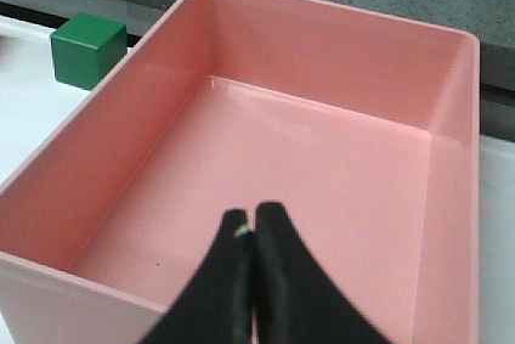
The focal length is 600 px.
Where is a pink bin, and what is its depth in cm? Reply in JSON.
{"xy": [332, 111], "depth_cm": 54.2}
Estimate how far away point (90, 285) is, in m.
0.263
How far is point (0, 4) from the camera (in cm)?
62.8
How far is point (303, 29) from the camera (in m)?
0.511
